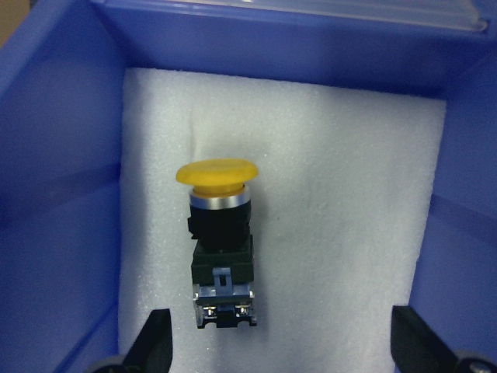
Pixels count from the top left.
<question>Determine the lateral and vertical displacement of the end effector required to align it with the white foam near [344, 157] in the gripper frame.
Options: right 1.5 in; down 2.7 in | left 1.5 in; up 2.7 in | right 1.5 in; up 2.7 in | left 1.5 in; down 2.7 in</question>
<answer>right 1.5 in; up 2.7 in</answer>
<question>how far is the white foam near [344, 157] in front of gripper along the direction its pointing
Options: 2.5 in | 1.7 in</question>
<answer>1.7 in</answer>
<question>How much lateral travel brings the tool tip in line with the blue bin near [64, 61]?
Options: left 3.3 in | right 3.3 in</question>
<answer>left 3.3 in</answer>
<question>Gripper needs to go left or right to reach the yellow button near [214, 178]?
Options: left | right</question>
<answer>left</answer>
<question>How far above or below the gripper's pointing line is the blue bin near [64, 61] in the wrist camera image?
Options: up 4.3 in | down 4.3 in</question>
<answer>up 4.3 in</answer>
